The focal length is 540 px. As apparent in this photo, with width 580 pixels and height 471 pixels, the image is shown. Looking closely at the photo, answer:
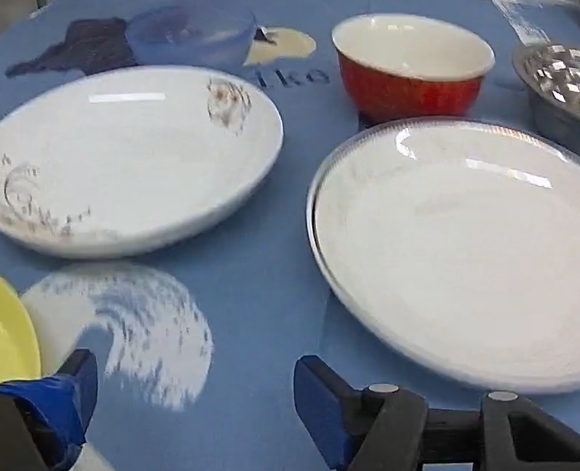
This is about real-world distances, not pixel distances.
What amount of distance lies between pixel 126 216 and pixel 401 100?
17.0 centimetres

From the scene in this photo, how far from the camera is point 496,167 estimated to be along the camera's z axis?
29.4 centimetres

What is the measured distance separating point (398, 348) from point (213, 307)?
0.087 metres

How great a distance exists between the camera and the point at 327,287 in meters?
0.248

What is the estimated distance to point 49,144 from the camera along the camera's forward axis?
31.7 cm

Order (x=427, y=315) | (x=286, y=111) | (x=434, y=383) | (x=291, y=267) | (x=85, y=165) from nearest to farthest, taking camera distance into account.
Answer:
(x=434, y=383), (x=427, y=315), (x=291, y=267), (x=85, y=165), (x=286, y=111)

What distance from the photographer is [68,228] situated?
0.266 m

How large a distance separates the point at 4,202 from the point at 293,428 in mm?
195

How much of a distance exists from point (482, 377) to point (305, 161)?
179 mm

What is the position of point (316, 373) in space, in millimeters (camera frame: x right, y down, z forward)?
(6, 30, 118)

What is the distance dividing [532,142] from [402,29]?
13.6cm

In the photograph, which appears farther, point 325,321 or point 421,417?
point 325,321

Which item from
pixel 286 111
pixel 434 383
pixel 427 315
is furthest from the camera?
pixel 286 111

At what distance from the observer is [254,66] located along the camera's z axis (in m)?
0.430

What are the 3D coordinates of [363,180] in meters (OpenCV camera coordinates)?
(0.038, -0.028, 0.278)

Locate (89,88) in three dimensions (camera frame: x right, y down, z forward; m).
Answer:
(-0.132, -0.100, 0.339)

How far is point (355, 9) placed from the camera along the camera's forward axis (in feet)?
1.812

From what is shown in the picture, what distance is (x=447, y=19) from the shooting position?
541 mm

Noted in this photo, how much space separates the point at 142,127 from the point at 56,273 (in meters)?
0.127

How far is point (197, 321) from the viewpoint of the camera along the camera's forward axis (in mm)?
232

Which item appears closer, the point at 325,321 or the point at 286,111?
the point at 325,321

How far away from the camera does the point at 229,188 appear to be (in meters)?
0.290

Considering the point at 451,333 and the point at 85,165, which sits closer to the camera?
the point at 451,333
